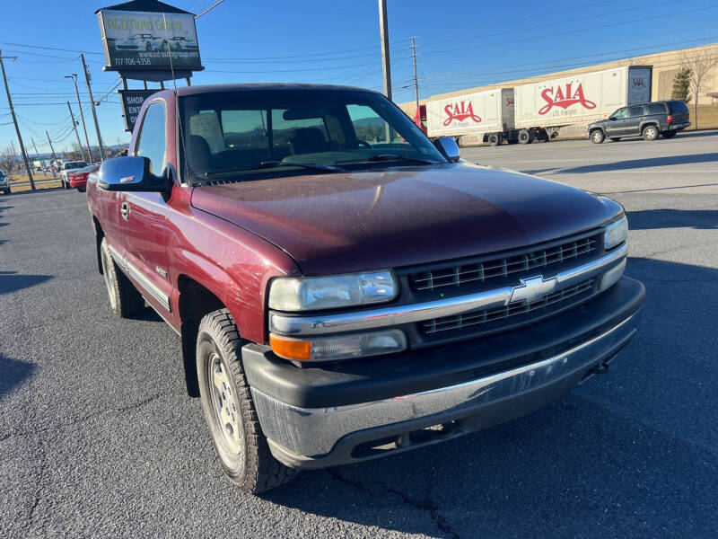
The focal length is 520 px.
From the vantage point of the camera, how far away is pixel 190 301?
272 centimetres

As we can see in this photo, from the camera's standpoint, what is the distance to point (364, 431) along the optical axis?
1.81m

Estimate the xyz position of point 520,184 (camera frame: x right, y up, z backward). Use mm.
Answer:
(788, 415, -2559)

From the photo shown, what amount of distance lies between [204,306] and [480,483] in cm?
160

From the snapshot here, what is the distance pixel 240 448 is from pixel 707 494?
1995 mm

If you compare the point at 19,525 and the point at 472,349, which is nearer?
the point at 472,349

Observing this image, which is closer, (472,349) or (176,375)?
(472,349)

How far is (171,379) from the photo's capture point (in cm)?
365

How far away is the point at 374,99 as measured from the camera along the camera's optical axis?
381 cm

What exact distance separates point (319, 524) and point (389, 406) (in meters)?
0.77

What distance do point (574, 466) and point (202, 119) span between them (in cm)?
269

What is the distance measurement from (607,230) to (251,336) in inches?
65.5

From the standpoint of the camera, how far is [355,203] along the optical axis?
7.18 ft

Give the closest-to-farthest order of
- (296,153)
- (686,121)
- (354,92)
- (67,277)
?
(296,153) < (354,92) < (67,277) < (686,121)

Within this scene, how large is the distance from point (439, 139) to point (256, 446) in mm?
2667

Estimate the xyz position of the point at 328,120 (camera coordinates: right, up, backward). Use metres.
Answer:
(-0.21, 0.98, -3.47)

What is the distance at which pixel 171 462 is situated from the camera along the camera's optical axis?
8.77 feet

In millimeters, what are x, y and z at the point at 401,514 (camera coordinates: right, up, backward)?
(181, -1036, -2217)

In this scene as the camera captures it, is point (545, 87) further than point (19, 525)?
Yes

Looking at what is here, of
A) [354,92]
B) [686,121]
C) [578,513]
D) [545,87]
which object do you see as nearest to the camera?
[578,513]

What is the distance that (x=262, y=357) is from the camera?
6.23ft

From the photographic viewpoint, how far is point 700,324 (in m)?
3.87

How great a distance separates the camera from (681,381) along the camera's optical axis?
10.2 feet
